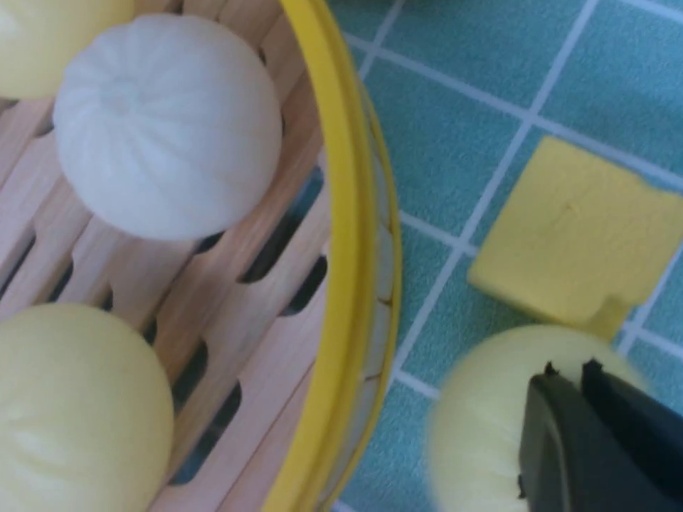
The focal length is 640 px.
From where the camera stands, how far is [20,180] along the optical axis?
0.178 meters

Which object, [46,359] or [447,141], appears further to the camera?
[447,141]

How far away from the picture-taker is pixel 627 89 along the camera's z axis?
0.592 feet

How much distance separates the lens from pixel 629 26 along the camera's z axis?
183 mm

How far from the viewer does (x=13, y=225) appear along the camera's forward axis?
0.177 metres

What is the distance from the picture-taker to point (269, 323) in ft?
0.521

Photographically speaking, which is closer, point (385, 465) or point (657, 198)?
point (657, 198)

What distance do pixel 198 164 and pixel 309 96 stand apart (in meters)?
0.037

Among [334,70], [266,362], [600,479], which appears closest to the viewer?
[600,479]

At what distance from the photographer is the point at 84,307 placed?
154mm

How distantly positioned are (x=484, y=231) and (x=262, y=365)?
0.074 metres

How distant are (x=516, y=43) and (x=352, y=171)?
3.63 inches

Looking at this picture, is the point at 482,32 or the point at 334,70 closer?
the point at 334,70

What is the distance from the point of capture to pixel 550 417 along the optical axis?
9.5 cm

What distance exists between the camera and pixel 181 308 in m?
0.165

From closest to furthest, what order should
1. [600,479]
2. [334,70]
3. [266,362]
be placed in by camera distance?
1. [600,479]
2. [334,70]
3. [266,362]

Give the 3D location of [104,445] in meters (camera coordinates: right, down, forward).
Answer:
(-0.052, 0.042, 0.139)

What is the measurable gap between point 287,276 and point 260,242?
0.012 metres

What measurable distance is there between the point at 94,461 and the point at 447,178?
11.8 cm

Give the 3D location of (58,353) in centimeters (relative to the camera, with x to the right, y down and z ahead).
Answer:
(-6.2, 2.1, 13.9)

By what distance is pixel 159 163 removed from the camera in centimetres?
13.9

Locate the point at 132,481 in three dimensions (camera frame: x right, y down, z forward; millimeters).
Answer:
(-46, 50, 142)

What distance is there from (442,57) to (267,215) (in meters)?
0.074
